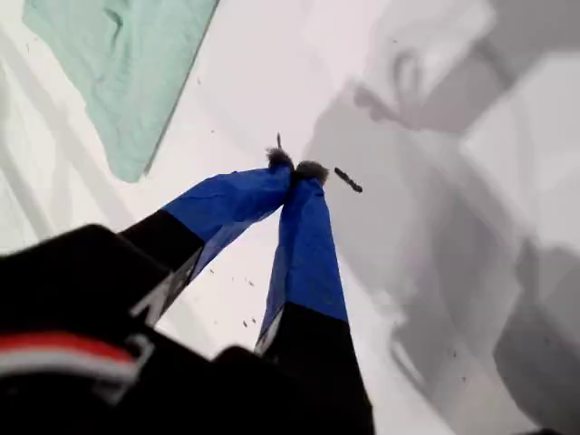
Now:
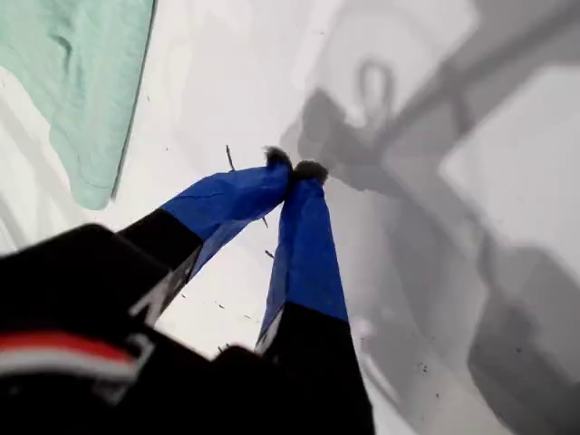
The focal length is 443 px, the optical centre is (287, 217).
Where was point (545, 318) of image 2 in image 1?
[574, 318]
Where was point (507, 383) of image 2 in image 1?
[530, 375]
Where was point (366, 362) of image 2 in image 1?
[395, 348]
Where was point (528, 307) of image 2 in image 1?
[560, 308]
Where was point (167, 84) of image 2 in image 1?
[221, 69]
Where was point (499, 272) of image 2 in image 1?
[537, 274]
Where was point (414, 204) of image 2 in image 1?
[461, 205]
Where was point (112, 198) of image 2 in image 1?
[146, 173]
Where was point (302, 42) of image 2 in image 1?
[368, 44]
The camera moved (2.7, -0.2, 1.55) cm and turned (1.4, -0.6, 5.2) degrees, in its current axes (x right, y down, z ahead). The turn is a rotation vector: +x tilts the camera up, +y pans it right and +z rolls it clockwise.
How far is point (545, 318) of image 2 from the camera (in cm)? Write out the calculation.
Match in image 1: (574, 318)
Lens distortion: small
With the camera's turn undone = (574, 318) rotated by (-1.4, 0.6, -5.2) degrees = (591, 303)
Disparity in x = 591 - 545 = 46 px
Pixels from centre = 591 - 287 = 304 px
Depth = (focal length * move right - pixels from centre * move ahead) / disparity = (443 * 2.7 - 304 * 1.55) / 46 = (1196.1 - 471.2) / 46 = 724.9 / 46 = 15.8 cm
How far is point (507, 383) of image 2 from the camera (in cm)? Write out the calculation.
Match in image 1: (530, 375)
Lens distortion: small
With the camera's turn undone = (530, 375) rotated by (-1.4, 0.6, -5.2) degrees = (552, 365)
Disparity in x = 552 - 507 = 45 px
Pixels from centre = 552 - 287 = 265 px
Depth = (focal length * move right - pixels from centre * move ahead) / disparity = (443 * 2.7 - 265 * 1.55) / 45 = (1196.1 - 410.75) / 45 = 785.35 / 45 = 17.5 cm
